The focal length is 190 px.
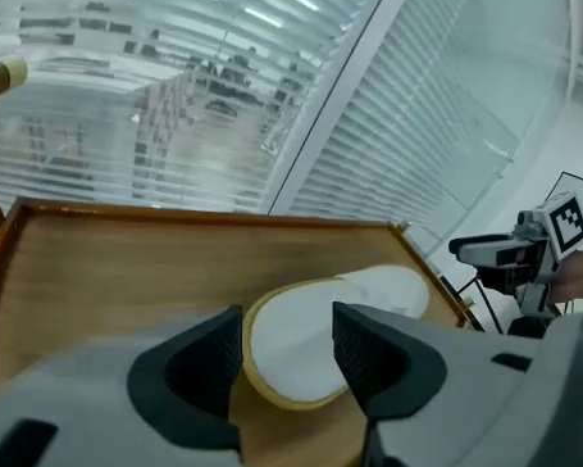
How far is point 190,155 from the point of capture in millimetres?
272

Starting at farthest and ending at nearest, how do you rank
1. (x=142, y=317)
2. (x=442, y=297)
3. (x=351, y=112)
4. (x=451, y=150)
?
(x=451, y=150), (x=442, y=297), (x=351, y=112), (x=142, y=317)

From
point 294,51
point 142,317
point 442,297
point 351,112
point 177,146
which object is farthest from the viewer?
point 442,297

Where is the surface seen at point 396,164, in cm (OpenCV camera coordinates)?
(27.4, -17.2, 44.9)

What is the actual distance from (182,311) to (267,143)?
0.897 feet

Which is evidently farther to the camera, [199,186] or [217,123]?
[199,186]

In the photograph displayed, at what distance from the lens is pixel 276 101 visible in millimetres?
255

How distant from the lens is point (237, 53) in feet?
0.61

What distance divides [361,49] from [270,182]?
0.28 meters

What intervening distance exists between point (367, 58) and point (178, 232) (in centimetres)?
37.5

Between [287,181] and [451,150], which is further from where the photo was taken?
[451,150]

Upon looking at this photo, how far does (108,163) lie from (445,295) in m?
0.71

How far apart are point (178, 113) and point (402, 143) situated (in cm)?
47.1

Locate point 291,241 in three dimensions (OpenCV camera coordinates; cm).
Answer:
(0.0, 1.2, 27.7)

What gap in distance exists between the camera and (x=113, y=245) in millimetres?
146

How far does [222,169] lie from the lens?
0.31 metres

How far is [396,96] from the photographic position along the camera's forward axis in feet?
1.00

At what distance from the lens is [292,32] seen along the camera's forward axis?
0.604ft

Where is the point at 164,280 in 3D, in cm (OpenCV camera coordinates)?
(-11.8, 4.6, 16.0)

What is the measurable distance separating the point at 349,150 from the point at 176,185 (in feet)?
1.12

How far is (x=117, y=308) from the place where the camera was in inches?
4.82

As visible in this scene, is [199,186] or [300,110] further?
[199,186]

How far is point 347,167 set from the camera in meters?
0.40
